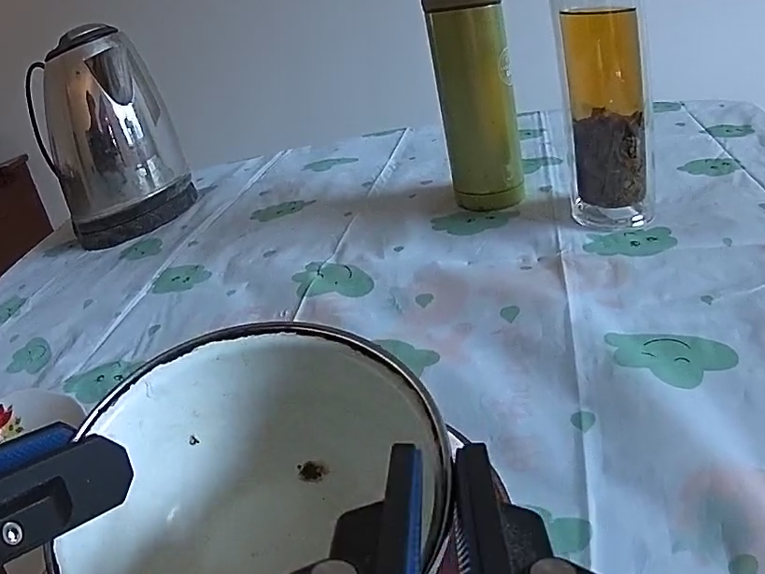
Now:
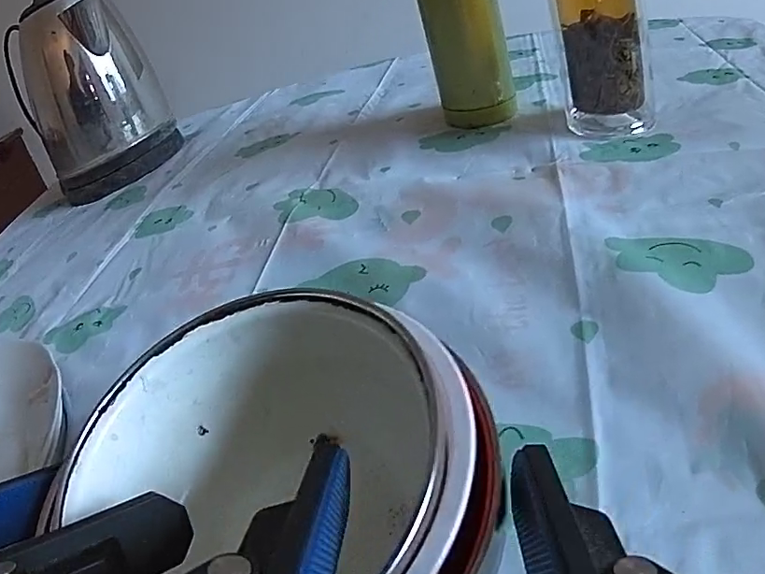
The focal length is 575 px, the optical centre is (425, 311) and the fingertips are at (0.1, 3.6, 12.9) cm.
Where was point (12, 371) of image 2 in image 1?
[42, 420]
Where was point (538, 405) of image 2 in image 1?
[540, 487]
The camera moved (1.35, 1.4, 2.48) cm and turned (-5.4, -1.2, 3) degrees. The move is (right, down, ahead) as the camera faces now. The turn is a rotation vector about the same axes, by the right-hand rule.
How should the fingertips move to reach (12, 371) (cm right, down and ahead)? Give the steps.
Match in image 1: (42, 420)
Lens distortion: too large to triangulate
Estimated depth ≈ 23.4 cm
Right of the camera ≈ -20.8 cm
Down from the camera ≈ 3.0 cm
Offset = (right, down, depth) - fingertips = (-20.8, 3.0, 23.4) - (0.1, 3.6, 12.9) = (-20.9, -0.6, 10.5) cm
If I closed now, would that point be between the fingertips? no
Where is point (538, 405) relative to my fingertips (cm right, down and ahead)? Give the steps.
Match in image 1: (540, 487)
Lens distortion: too large to triangulate
Estimated depth ≈ 19.8 cm
Right of the camera = (x - centre x) * depth / focal length = (538 - 425) * 19.8 / 575 = 3.9 cm
Down from the camera = (y - centre y) * depth / focal length = (405 - 311) * 19.8 / 575 = 3.2 cm
Offset = (right, down, depth) - fingertips = (3.9, 3.2, 19.8) - (0.1, 3.6, 12.9) = (3.8, -0.4, 6.9) cm
If I closed now, would that point be between the fingertips? no
